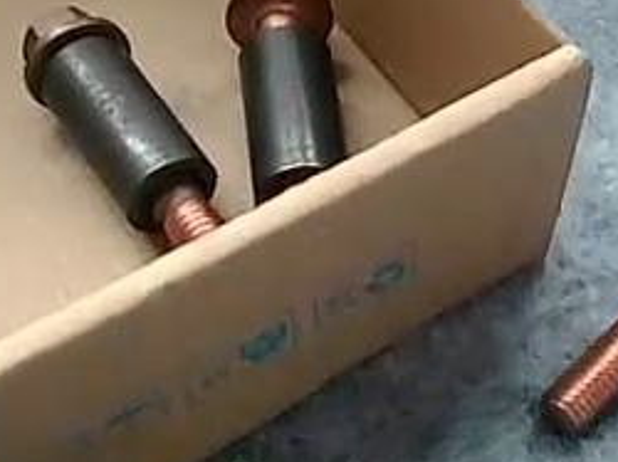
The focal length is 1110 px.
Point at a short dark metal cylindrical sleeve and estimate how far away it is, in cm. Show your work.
Pixel: (127, 129)
Edges: (85, 157), (161, 101)
Span in pixels = √((161 − 85)² + (157 − 101)²) = 94 px
Real span ≈ 1.7 cm
Distance from the camera = focal length × real span / span in pixels = 1110 × 1.7 / 94 = 20.1 cm
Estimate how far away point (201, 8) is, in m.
0.233
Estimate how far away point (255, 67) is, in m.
0.206
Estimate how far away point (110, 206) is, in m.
0.207
